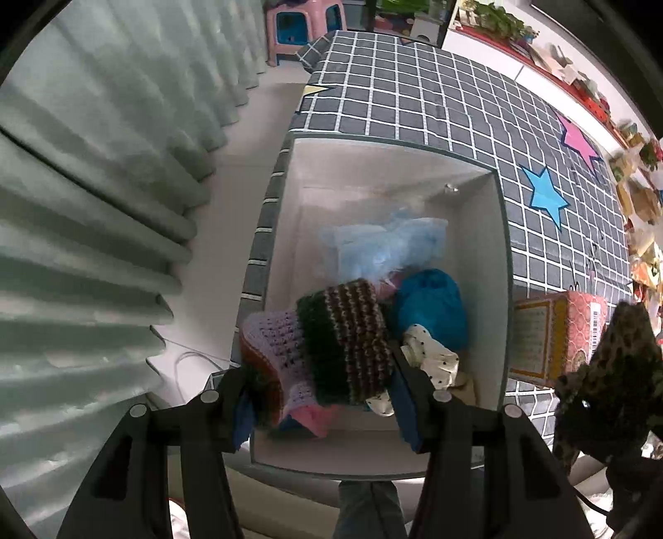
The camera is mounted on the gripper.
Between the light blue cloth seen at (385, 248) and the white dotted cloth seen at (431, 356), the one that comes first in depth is the white dotted cloth.
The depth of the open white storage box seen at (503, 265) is 7.2 in.
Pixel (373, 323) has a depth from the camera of 3.8 in.
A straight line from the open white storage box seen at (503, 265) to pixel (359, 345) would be 6.8 in long.
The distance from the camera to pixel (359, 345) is 3.8 in.
